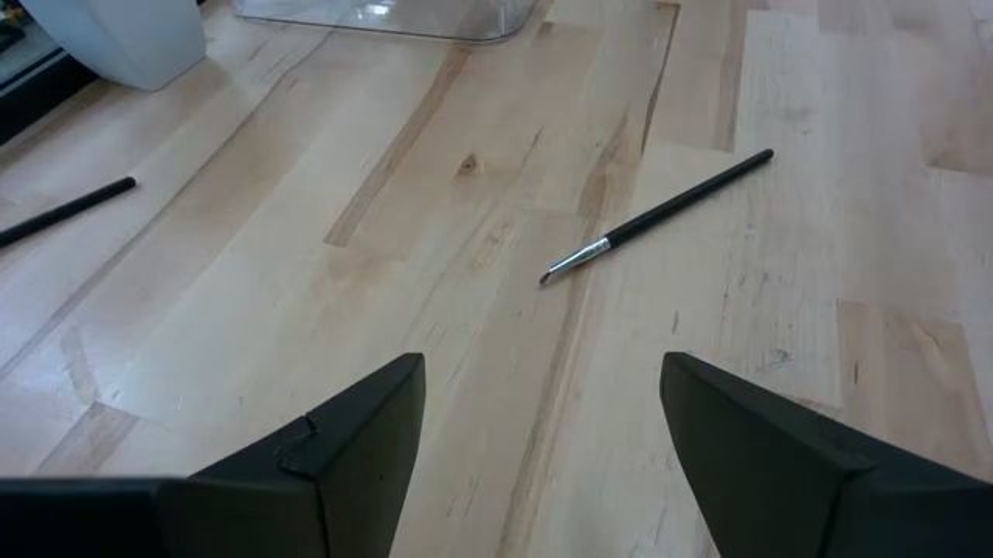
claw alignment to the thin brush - 59 mm right, then 8 mm up
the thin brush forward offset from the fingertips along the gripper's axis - 120 mm
